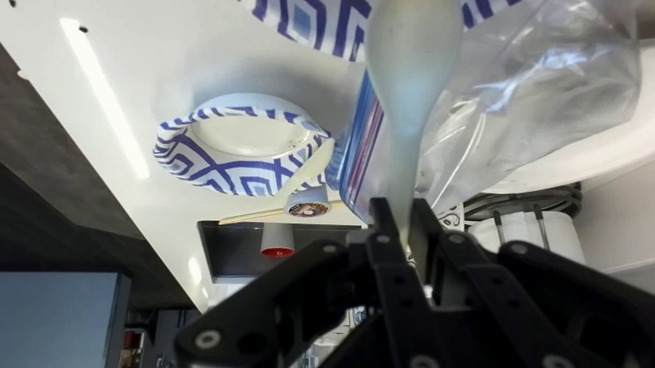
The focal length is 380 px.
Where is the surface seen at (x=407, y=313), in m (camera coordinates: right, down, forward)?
(0.017, 0.029, 0.085)

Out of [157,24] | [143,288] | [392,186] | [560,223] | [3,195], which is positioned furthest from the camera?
[143,288]

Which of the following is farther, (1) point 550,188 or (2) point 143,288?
(2) point 143,288

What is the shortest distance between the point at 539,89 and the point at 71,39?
26.7 centimetres

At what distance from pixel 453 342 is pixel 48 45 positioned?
275mm

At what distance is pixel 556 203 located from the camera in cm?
43.4

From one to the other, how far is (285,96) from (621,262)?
439mm

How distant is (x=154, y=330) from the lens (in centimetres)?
666.2

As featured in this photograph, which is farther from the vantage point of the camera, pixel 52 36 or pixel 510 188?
pixel 510 188

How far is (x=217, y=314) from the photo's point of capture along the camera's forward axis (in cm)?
9.1

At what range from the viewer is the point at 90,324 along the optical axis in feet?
13.964

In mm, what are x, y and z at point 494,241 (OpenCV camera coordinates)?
(189, 64, 432)

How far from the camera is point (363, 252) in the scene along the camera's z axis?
12.8 centimetres

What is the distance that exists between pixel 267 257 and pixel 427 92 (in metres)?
1.010

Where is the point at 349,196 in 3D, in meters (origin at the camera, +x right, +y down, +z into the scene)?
(0.017, 0.010, 0.341)

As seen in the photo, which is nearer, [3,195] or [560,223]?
[560,223]

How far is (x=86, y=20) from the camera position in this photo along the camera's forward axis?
0.214m

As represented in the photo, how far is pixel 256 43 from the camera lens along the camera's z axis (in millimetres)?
236

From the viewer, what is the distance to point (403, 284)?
3.77 inches

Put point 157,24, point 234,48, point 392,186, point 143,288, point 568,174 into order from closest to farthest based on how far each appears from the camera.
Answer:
point 392,186 → point 157,24 → point 234,48 → point 568,174 → point 143,288

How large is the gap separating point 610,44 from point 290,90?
19.0 cm

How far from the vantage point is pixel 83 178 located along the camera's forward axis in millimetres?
2446

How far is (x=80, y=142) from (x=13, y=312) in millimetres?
5160
